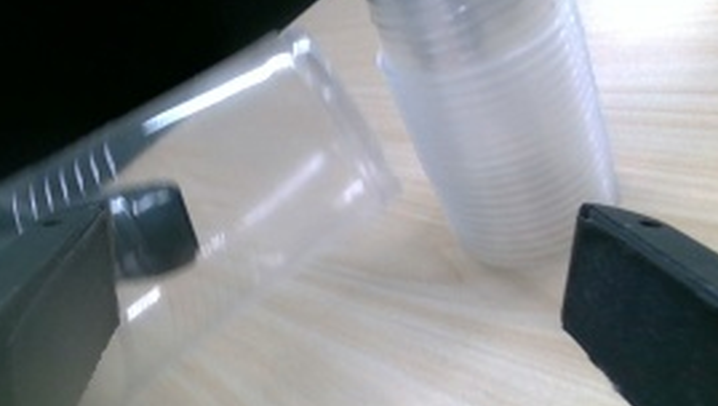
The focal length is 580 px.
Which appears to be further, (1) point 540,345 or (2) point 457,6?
(1) point 540,345

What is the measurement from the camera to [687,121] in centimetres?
27.1

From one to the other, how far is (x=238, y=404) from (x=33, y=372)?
0.634 feet

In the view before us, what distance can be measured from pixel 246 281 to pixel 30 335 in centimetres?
24.8

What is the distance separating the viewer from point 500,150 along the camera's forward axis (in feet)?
0.69

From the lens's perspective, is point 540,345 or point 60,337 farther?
point 540,345

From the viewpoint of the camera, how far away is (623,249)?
0.09 m

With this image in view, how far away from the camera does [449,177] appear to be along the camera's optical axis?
232 mm

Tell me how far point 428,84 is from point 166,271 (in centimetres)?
10.8

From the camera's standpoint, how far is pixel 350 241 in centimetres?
30.0

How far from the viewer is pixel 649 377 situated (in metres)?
0.09

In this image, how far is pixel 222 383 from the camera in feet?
0.85

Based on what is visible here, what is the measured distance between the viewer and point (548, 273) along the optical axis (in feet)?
0.78

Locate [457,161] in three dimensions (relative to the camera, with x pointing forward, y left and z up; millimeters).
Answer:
(222, -36, 15)

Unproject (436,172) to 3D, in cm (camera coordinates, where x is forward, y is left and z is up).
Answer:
(23.6, -3.0, 1.2)

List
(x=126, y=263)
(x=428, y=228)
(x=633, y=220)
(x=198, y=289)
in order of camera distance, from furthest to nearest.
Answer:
(x=198, y=289) > (x=428, y=228) > (x=126, y=263) > (x=633, y=220)

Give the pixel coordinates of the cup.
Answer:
(230, 180)

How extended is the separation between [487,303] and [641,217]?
0.15 m
